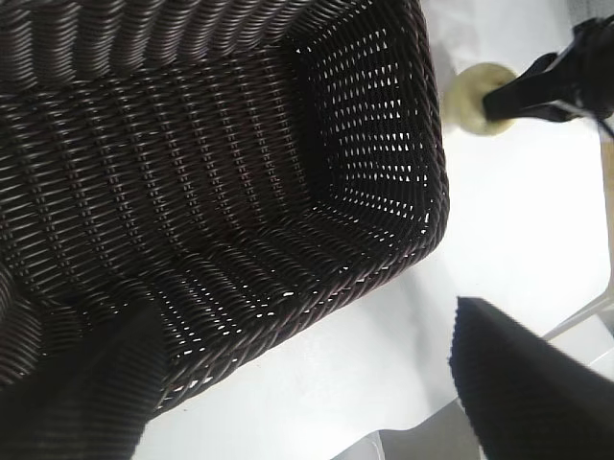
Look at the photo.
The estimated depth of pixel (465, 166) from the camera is 490 millimetres.
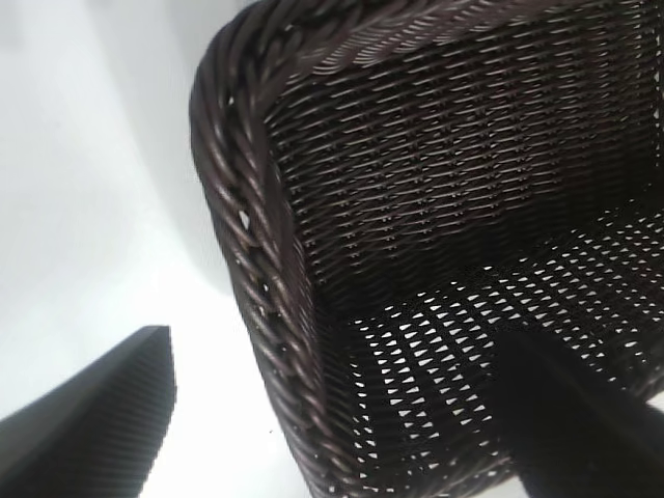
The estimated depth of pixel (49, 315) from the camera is 240 millimetres.
